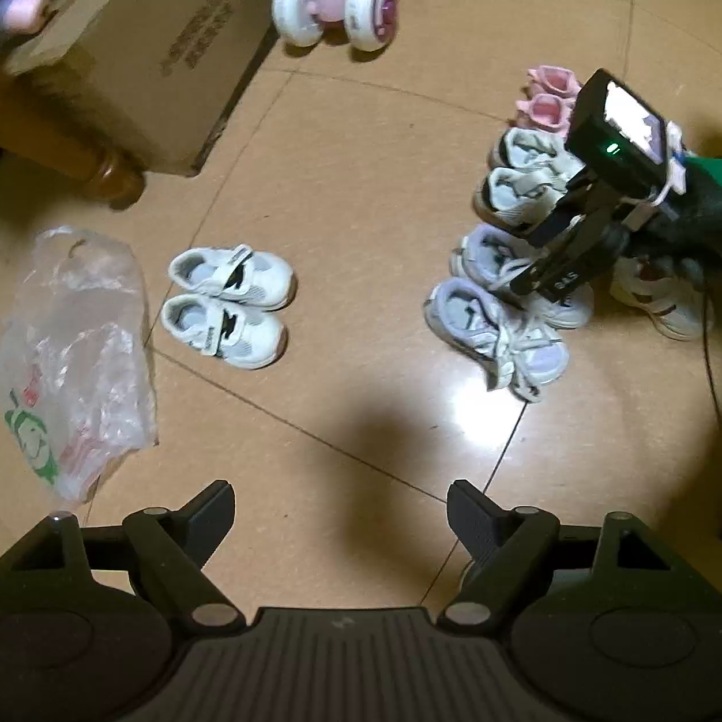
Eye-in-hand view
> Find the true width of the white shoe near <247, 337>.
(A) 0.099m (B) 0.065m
(B)
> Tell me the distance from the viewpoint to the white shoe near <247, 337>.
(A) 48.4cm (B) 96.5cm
(A)
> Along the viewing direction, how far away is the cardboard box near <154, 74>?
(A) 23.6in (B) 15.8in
(B)
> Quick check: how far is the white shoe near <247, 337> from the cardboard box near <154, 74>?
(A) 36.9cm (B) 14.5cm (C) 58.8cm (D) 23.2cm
(A)
